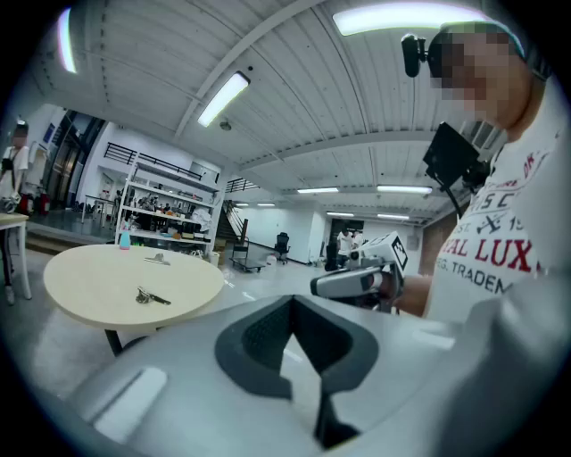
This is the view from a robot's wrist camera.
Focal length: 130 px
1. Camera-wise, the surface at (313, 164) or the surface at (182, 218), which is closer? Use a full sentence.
Of the surface at (313, 164) and the surface at (182, 218), the shallower in depth is the surface at (182, 218).
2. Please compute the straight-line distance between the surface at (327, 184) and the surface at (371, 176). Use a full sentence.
The surface at (327, 184) and the surface at (371, 176) sit about 1.35m from each other.
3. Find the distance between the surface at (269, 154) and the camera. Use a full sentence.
The camera sees the surface at (269, 154) at a depth of 2.97m.
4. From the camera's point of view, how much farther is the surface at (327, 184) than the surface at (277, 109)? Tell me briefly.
Depth-wise, the surface at (327, 184) exceeds the surface at (277, 109) by 2.35m.
